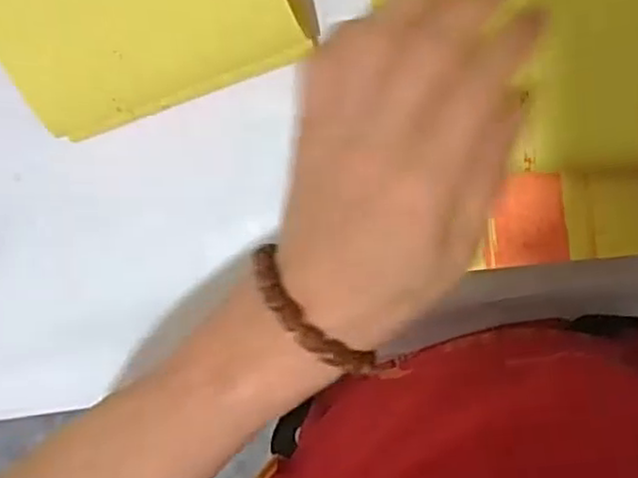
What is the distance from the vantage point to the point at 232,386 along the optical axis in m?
0.27

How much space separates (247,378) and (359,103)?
0.11 m

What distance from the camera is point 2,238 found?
0.54 m

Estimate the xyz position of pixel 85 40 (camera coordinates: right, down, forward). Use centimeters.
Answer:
(-12.2, -10.9, 42.2)

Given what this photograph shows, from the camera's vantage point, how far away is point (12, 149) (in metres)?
0.52

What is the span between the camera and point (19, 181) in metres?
0.53

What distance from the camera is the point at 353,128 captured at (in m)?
0.23

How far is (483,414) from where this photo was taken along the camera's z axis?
26.1 cm

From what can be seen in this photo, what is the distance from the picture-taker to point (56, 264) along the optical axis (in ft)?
1.84

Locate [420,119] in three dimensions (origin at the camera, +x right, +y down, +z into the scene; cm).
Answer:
(3.4, -3.8, 22.6)

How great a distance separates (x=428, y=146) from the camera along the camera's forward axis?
0.743ft

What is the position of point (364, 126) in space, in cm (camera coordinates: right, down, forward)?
(1.6, -3.6, 23.2)

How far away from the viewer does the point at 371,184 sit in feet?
0.75

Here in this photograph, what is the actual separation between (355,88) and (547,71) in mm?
103
